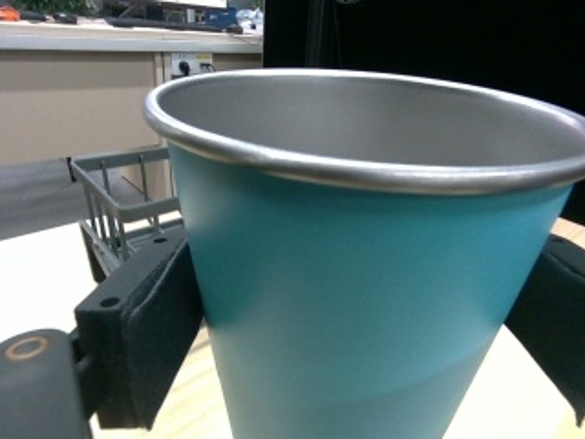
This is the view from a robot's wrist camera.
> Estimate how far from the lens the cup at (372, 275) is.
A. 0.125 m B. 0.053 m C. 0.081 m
B. 0.053 m
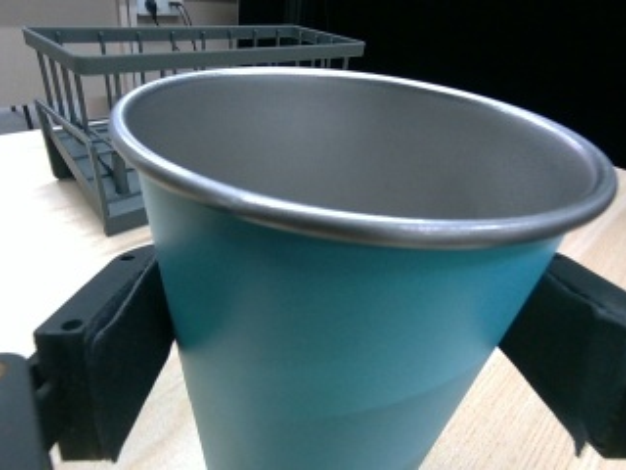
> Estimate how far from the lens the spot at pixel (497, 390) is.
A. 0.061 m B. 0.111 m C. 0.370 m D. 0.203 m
D. 0.203 m
